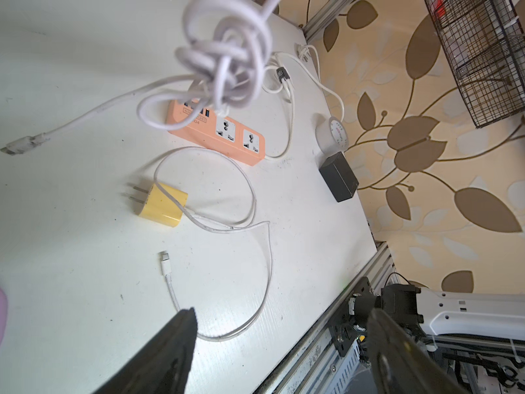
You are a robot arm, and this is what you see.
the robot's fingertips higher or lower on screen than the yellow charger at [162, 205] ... lower
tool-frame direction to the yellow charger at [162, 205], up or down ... down
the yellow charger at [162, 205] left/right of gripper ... left
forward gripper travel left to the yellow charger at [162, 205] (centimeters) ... 16.4
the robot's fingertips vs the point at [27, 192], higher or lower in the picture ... lower
